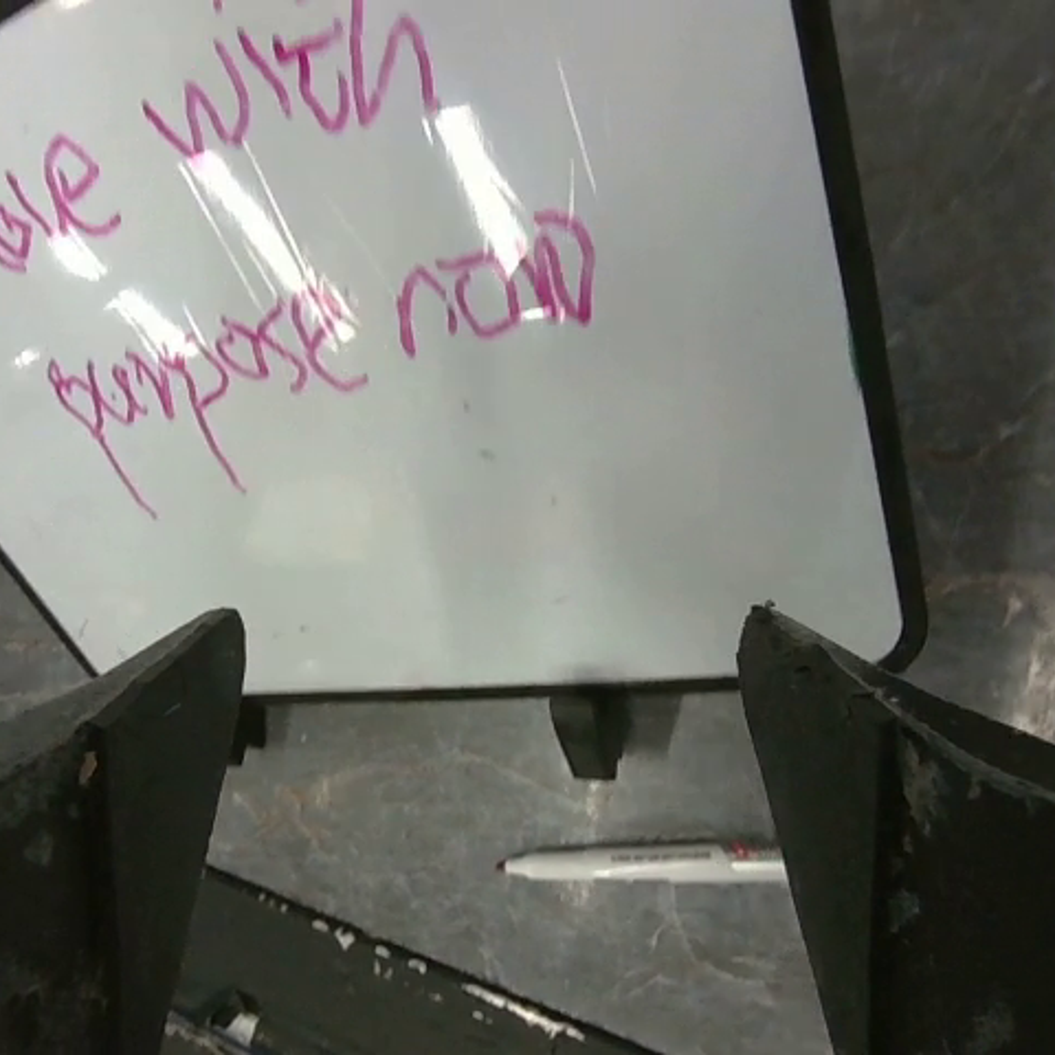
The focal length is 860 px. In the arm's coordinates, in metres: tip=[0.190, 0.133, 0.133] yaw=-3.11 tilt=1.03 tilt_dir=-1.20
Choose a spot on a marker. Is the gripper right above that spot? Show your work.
Marker: at (686, 862)
Going straight down, the gripper lands at: (647, 613)
Error right in the picture ≈ -0.003 m
Error up in the picture ≈ -0.077 m
Picture right, in the arm's axes = (cos(yaw), sin(yaw)) = (cos(-3.11), sin(-3.11)) = (-1.000, -0.032)
Picture up, in the arm's axes = (-sin(yaw), cos(yaw)) = (0.032, -1.000)
Move = error right × picture right + error up × picture up = -0.003 × (-1.000, -0.032) + (-0.077) × (0.032, -1.000) = (0.001, 0.077) m
Target = tip + move = (0.190, 0.133) + (0.001, 0.077) = (0.191, 0.210) m
Length of the move = √(0.001² + 0.077²) = 0.077 m
Lined up (within 0.02 m)? 0.077 ≥ 0.02, so no
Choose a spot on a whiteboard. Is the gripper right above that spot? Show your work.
Whiteboard: at (407, 330)
Going straight down, the gripper lands at: (647, 613)
Error right in the picture ≈ -0.038 m
Error up in the picture ≈ 0.066 m
Picture right, in the arm's axes = (cos(yaw), sin(yaw)) = (cos(-3.11), sin(-3.11)) = (-1.000, -0.032)
Picture up, in the arm's axes = (-sin(yaw), cos(yaw)) = (0.032, -1.000)
Move = error right × picture right + error up × picture up = -0.038 × (-1.000, -0.032) + 0.066 × (0.032, -1.000) = (0.040, -0.065) m
Target = tip + move = (0.190, 0.133) + (0.040, -0.065) = (0.230, 0.068) m
Length of the move = √(0.040² + (-0.065)²) = 0.076 m
Lined up (within 0.02 m)? 0.076 ≥ 0.02, so no
